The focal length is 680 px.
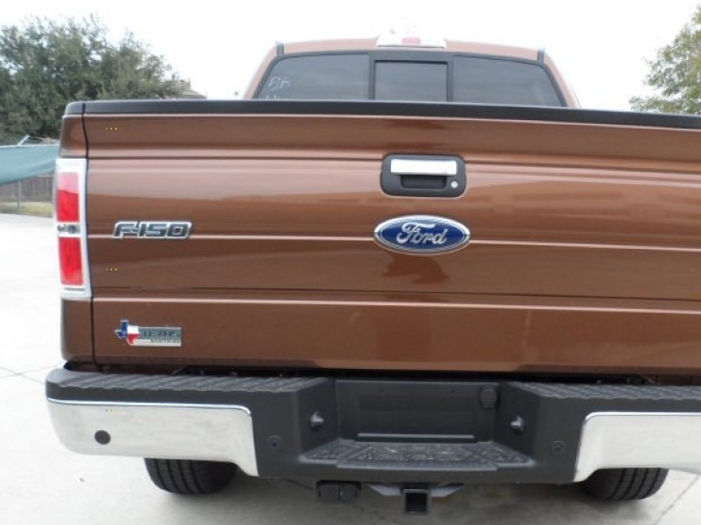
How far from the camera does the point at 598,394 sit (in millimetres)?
2061

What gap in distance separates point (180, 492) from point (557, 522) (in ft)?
5.66

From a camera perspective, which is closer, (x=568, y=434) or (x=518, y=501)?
(x=568, y=434)

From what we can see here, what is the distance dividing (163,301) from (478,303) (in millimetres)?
1001

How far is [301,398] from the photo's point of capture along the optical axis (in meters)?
2.11

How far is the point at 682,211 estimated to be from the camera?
2.06m

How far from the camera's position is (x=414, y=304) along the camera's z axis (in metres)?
2.14

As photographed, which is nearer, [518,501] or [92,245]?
[92,245]

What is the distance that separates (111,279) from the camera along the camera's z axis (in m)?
2.20

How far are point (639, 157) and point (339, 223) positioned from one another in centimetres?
96

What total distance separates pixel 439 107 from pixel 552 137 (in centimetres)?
36

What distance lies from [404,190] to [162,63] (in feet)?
111

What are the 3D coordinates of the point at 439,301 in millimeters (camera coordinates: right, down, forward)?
(281, 125, 2142)

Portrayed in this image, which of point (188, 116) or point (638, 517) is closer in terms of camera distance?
point (188, 116)

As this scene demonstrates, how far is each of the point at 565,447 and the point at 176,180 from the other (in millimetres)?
1459

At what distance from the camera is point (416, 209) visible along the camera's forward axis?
82.9 inches

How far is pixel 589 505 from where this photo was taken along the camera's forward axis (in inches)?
122

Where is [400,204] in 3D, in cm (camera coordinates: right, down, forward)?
(16, -18, 211)

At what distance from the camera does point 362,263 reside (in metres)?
2.13

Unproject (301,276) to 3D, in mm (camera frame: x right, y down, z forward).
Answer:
(-153, 45, 2162)

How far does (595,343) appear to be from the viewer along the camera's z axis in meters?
2.13
